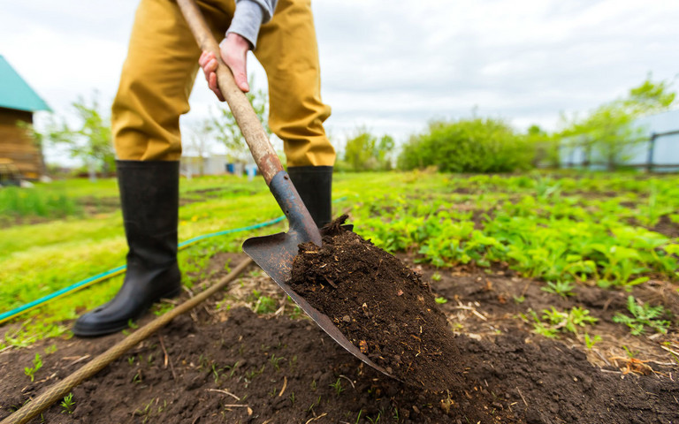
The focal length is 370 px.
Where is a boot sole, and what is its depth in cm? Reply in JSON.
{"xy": [121, 324], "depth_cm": 73.4}
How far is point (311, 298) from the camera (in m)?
0.499
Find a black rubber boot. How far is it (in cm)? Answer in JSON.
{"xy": [142, 244], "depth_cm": 78.3}
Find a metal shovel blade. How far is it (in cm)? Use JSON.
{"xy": [280, 271], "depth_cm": 54.1}
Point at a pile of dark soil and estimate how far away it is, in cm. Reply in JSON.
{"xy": [377, 307], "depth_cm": 49.7}
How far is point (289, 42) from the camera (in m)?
0.737
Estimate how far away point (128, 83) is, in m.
0.703
